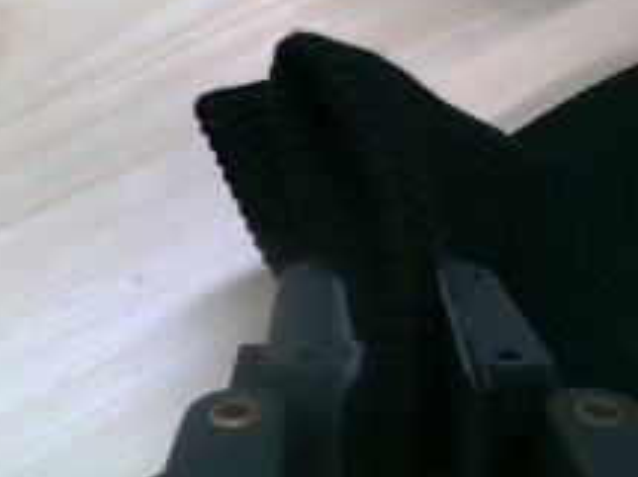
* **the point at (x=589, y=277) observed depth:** 18.7 centimeters
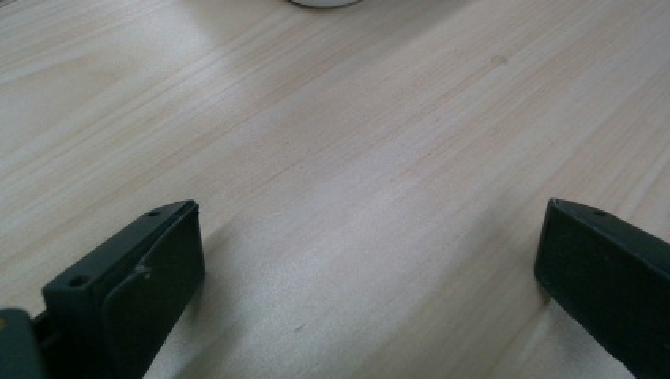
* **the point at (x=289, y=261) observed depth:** 9.7 centimeters
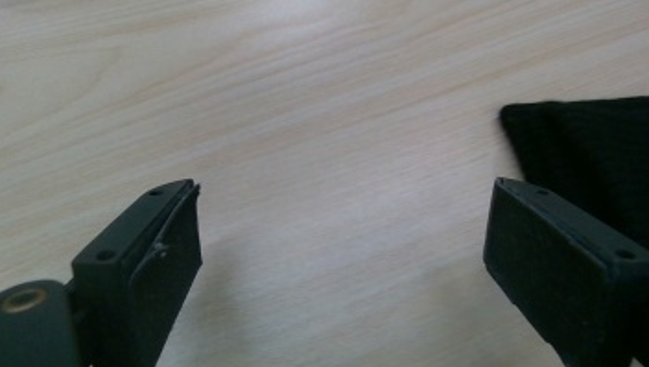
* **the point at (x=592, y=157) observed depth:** 13.7 centimeters
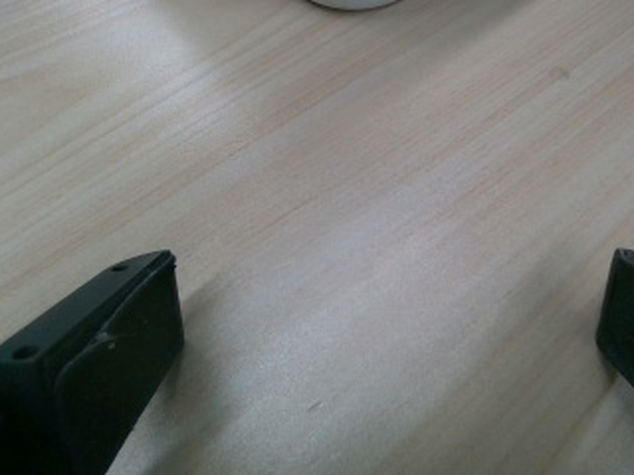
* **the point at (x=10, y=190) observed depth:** 11.9 centimeters
